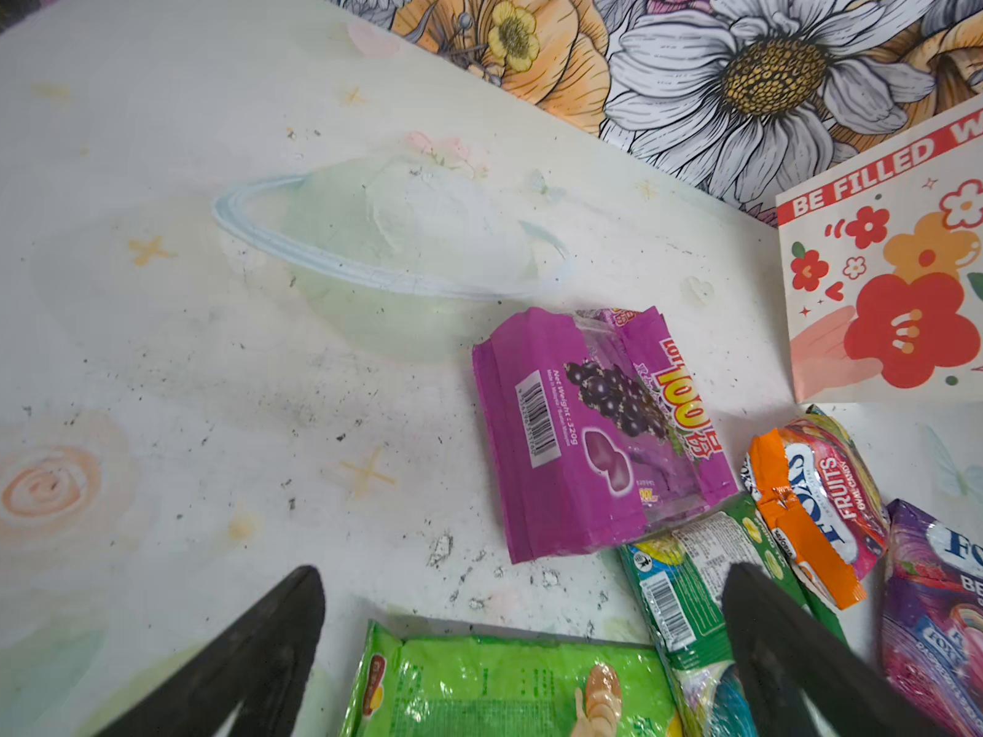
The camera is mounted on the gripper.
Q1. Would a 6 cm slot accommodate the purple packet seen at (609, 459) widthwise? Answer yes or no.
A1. No.

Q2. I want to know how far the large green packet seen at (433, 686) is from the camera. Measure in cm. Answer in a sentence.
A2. The large green packet seen at (433, 686) is at a depth of 20.2 cm.

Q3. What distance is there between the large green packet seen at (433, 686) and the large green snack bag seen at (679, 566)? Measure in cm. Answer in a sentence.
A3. The segment joining the large green packet seen at (433, 686) and the large green snack bag seen at (679, 566) has a length of 15.8 cm.

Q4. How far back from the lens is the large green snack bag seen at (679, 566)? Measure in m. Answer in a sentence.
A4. Relative to the camera, the large green snack bag seen at (679, 566) sits at a depth of 0.265 m.

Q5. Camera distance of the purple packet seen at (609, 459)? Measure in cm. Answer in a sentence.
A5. The camera is separated from the purple packet seen at (609, 459) by 23.2 cm.

